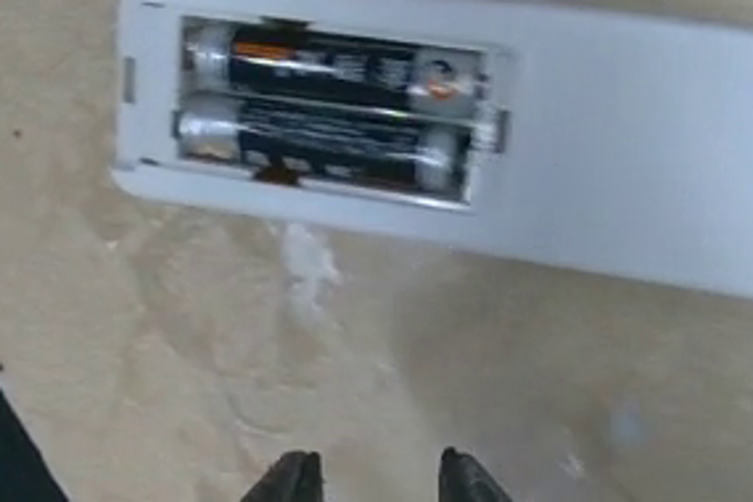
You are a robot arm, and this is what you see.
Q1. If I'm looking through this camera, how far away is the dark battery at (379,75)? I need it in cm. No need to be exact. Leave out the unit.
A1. 15

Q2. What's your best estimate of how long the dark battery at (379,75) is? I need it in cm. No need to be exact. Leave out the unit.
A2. 4

